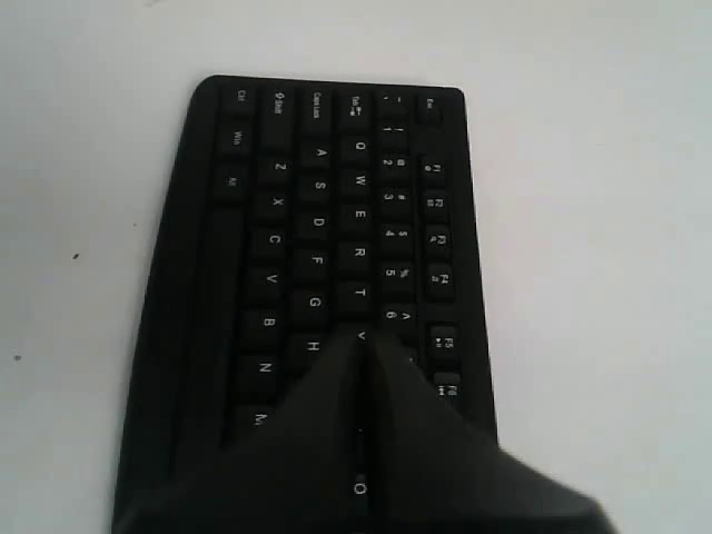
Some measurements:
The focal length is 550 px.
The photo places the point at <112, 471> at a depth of 214 millimeters.
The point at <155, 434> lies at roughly 205 millimeters from the camera.
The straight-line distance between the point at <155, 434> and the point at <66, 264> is 92 millimeters.
